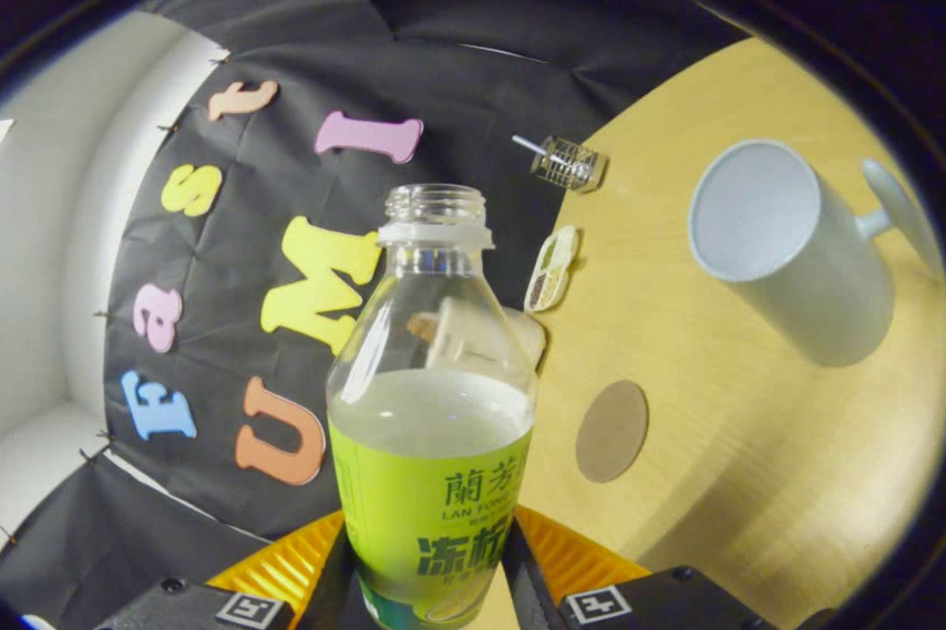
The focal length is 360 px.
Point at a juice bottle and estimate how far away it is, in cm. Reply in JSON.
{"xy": [431, 424], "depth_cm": 7.9}
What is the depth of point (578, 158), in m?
0.45
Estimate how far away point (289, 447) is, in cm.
91.5
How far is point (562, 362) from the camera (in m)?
0.50
